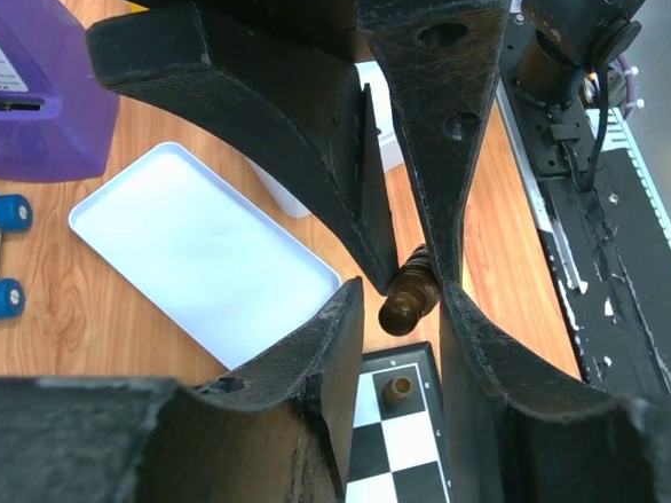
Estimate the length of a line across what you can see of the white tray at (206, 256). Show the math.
Physical size ≈ 10.1 cm
Edge pixels: (155, 305), (247, 201)
Apparent size = √((247 − 155)² + (305 − 201)²) = 139 px
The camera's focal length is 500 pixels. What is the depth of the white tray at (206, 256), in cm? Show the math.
Distance = focal length × physical size / apparent size = 500 × 10.1 / 139 = 36.3 cm
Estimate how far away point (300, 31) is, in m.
0.108
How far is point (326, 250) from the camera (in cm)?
39.2
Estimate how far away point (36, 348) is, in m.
0.327
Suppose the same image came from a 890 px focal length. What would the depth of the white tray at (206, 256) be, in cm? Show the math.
Distance = focal length × physical size / apparent size = 890 × 10.1 / 139 = 64.7 cm
